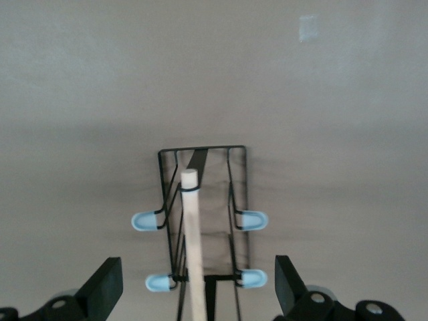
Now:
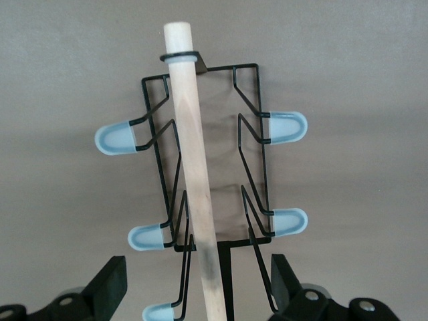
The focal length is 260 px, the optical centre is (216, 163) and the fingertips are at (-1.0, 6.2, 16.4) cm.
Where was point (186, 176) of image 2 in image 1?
[188, 253]
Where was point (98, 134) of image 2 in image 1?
[134, 217]
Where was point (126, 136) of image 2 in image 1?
[151, 219]
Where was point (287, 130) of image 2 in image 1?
[253, 222]
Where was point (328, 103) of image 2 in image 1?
[298, 177]
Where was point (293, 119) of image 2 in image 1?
[257, 216]
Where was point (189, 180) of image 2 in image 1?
[189, 256]
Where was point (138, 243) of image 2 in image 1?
[152, 286]
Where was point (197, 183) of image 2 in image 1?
[195, 258]
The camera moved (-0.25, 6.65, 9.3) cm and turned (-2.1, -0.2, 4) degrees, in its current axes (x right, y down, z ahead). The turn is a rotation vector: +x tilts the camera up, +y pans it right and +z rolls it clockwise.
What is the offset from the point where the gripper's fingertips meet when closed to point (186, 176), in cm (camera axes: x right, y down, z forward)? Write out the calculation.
Match in image 1: (188, 253)
Lens distortion: small
Corrected for the turn = (188, 253) rotated by (2.1, 0.2, -4) degrees = (195, 244)
Shift in y = 244 - 176 = 68 px
Pixels from centre = 244 - 163 = 81 px
Depth = (focal length * move down - pixels from centre * move ahead) / shift = (260 * 6.65 - 81 * 9.3) / 68 = (1729 - 753.3) / 68 = 975.7 / 68 = 14.3 cm
Right of the camera = (x - centre x) * depth / focal length = (186 - 216) * 14.3 / 260 = -1.6 cm
Down from the camera = (y - centre y) * depth / focal length = (176 - 163) * 14.3 / 260 = 0.7 cm
From the fingertips = (right, down, depth) - fingertips = (-1.6, 0.7, 14.3) - (-1.0, 6.2, 16.4) = (-0.6, -5.5, -2.1) cm
Would the fingertips close on that exact spot? no
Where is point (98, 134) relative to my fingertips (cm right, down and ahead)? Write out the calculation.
Match in image 1: (134, 217)
Lens distortion: small
Corrected for the turn = (134, 217) rotated by (2.1, 0.2, -4) degrees = (139, 213)
Shift in y = 213 - 134 = 79 px
Pixels from centre = 213 - 163 = 50 px
Depth = (focal length * move down - pixels from centre * move ahead) / shift = (260 * 6.65 - 50 * 9.3) / 79 = (1729 - 465) / 79 = 1264 / 79 = 16.0 cm
Right of the camera = (x - centre x) * depth / focal length = (98 - 216) * 16.0 / 260 = -7.3 cm
Down from the camera = (y - centre y) * depth / focal length = (134 - 163) * 16.0 / 260 = -1.8 cm
From the fingertips = (right, down, depth) - fingertips = (-7.3, -1.8, 16.0) - (-1.0, 6.2, 16.4) = (-6.3, -8.0, -0.4) cm
Would the fingertips close on that exact spot? no
